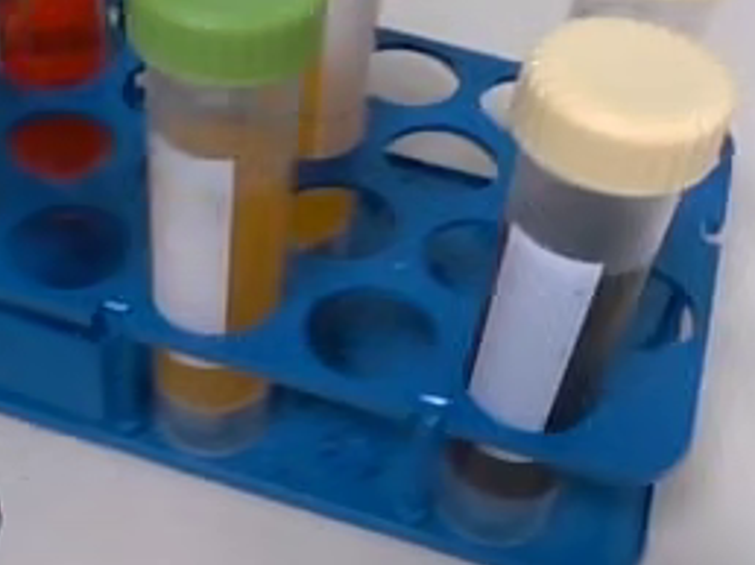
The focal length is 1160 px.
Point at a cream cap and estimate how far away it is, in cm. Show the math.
Position in the image: (618, 100)
Edge pixels: (518, 79), (724, 135)
Size in pixels = √((724 - 518)² + (135 - 79)²) = 213 px
Real size ≈ 3.4 cm
Depth = focal length · real size / size in pixels = 1160 · 3.4 / 213 = 18.5 cm
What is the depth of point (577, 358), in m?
0.22
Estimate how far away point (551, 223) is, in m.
0.20
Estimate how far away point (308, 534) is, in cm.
26.6
